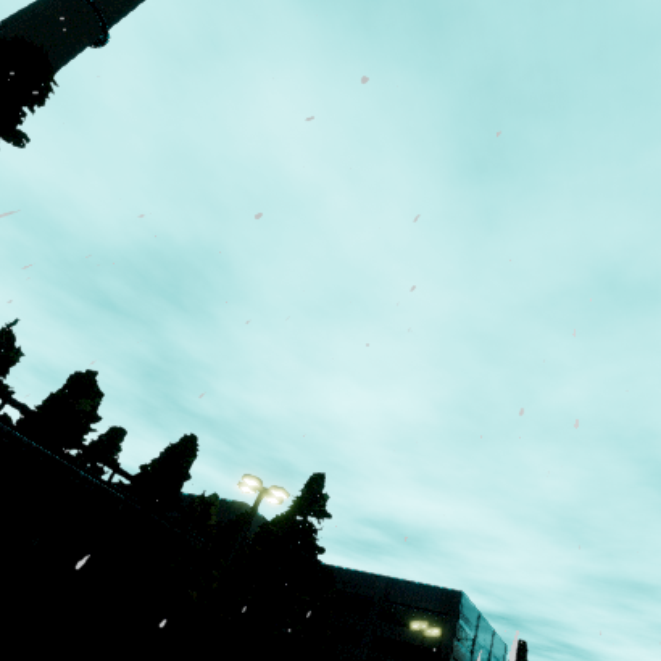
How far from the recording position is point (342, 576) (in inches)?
2103

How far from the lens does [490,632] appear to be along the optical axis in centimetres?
5552

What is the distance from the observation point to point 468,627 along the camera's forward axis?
4840 centimetres

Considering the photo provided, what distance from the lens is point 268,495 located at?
74.9ft

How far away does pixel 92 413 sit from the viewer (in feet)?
120

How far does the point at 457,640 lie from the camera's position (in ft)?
149

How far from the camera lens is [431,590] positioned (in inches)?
1894

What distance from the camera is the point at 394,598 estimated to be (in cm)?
4922
